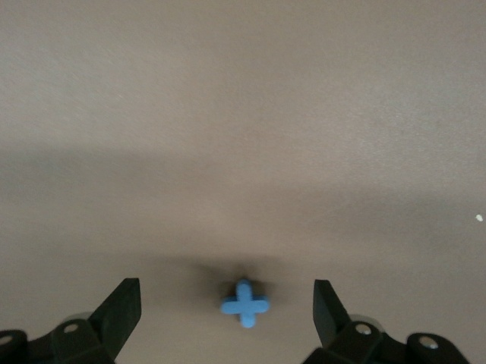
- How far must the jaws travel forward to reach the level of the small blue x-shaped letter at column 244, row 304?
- About 0.019 m.
